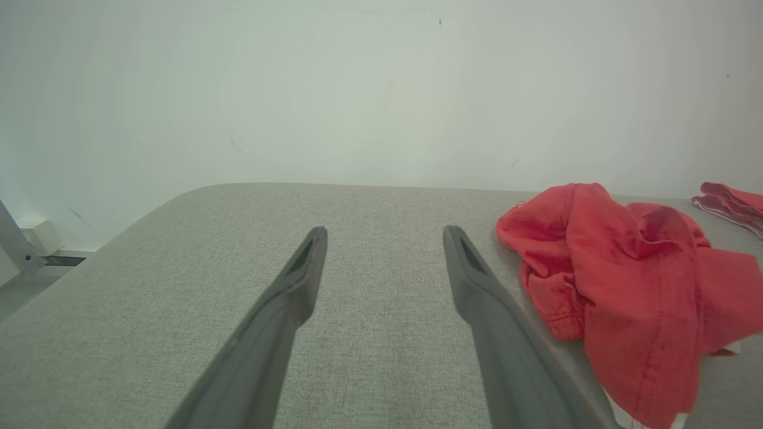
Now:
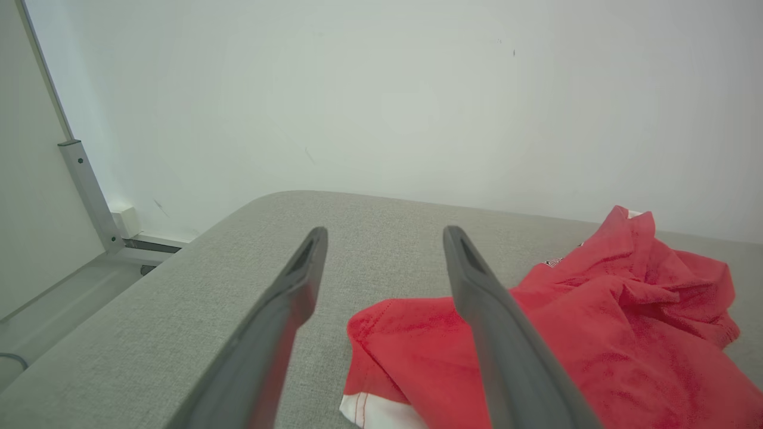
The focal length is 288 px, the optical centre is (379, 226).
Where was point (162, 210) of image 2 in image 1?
[81, 220]
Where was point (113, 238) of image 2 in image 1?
[28, 257]
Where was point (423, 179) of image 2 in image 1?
[361, 161]
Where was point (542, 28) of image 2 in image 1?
out of view
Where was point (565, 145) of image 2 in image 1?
[498, 115]
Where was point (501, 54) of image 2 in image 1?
[425, 23]
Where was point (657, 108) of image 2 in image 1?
[583, 72]
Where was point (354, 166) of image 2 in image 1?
[287, 153]
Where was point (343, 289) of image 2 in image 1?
[252, 289]
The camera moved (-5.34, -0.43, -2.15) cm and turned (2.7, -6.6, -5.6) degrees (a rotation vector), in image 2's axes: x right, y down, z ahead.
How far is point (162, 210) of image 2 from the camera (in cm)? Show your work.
Same point in image 1: (81, 220)
Lens distortion: too large to triangulate
Depth by eye: about 80.1 cm
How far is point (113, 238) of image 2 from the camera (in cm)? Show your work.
Same point in image 1: (28, 257)
Lens distortion: too large to triangulate
Depth by eye: about 75.7 cm
